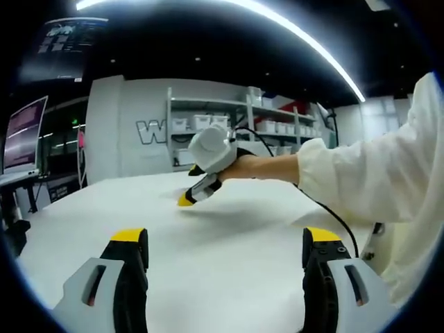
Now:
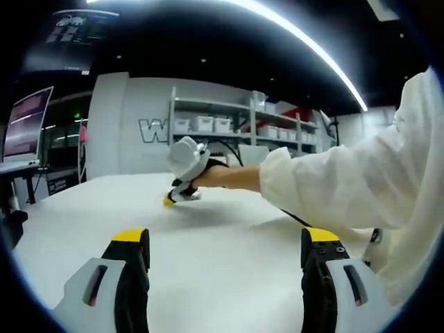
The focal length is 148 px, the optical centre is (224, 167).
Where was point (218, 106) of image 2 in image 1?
[216, 104]
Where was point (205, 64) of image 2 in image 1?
[199, 62]
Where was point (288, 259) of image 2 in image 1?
[290, 256]
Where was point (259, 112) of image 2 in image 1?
[257, 108]
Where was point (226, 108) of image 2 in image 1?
[223, 105]
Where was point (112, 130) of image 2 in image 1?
[110, 133]
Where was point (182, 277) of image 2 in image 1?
[185, 278]
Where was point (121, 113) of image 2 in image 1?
[118, 116]
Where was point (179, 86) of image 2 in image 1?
[174, 86]
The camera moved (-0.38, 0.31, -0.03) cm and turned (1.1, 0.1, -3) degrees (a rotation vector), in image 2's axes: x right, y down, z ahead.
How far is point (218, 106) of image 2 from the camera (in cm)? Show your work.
In image 1: (216, 104)
Lens distortion: small
With the camera's turn undone = (216, 104) rotated by (-1.1, -0.1, 3) degrees = (219, 107)
Disparity in x = 219 - 218 = 1 px, too small to triangulate
Estimated depth ≈ 260.9 cm
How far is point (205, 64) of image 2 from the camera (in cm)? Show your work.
In image 1: (199, 62)
Lens distortion: too large to triangulate
Estimated depth ≈ 241.6 cm
